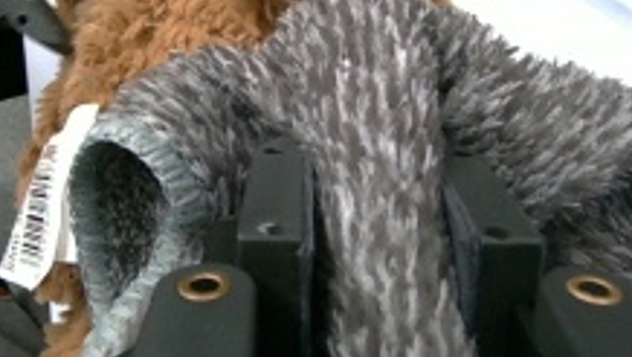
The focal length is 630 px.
The camera sees the spot at x=108, y=201 at a depth of 120 millimetres.
Relative to the spot at x=294, y=312, the spot at x=468, y=158 is further back by 23 millimetres.
The spot at x=595, y=230 sits 105 millimetres from the camera.
The depth of the spot at x=401, y=152 is 90 millimetres.
From the viewpoint of this photo, the spot at x=346, y=213 is 85 millimetres away.
